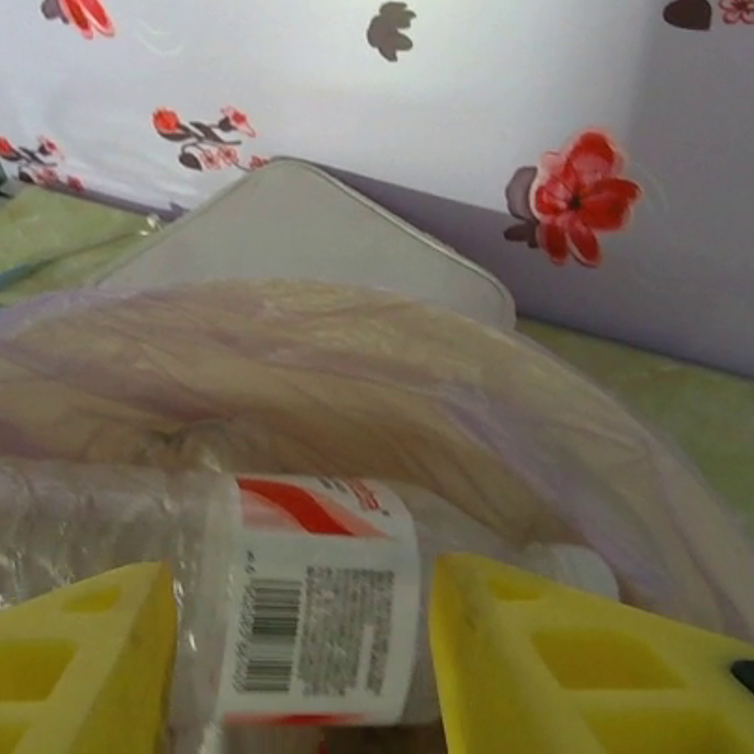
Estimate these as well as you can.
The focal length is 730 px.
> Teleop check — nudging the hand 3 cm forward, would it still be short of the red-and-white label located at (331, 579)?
yes
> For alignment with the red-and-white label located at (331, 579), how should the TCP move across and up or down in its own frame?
0.8 cm to the right, then 6.1 cm down
